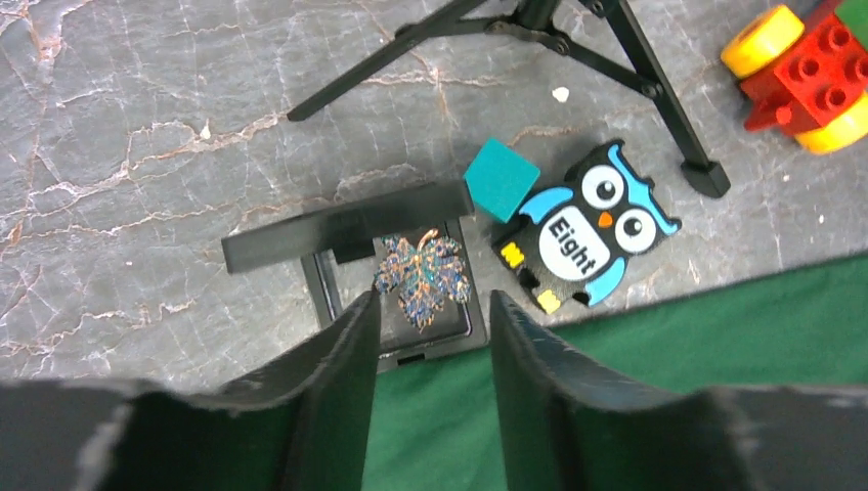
Any idea how far the brooch at pixel (x=420, y=270) is from the teal cube at pixel (x=502, y=176)? In meters, please. Return JSON.
=> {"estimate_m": 0.054}
Judging by the image, how wide do you think the teal cube at pixel (x=502, y=176) is? In meters, please. Return JSON.
=> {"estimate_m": 0.025}
